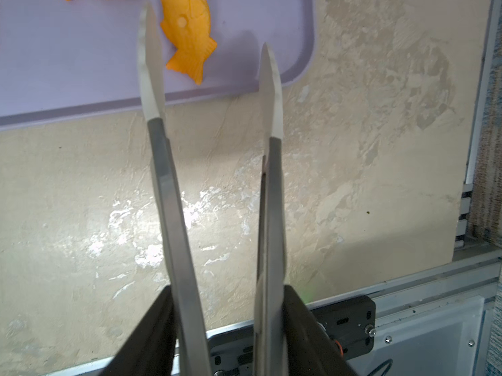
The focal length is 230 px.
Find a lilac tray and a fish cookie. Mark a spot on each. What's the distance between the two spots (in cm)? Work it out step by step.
Lilac tray: at (50, 77), depth ≈ 16.4 cm
Fish cookie: at (186, 33), depth ≈ 16.1 cm
Gap across the image ≈ 10.3 cm
Depth gap = 16.4 - 16.1 = 0.3 cm
Distance = √(gap across the image² + depth gap²) = √(10.3² + 0.3²) = 10.3 cm
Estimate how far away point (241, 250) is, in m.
0.225
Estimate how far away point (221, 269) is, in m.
0.224
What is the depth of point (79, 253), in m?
0.192
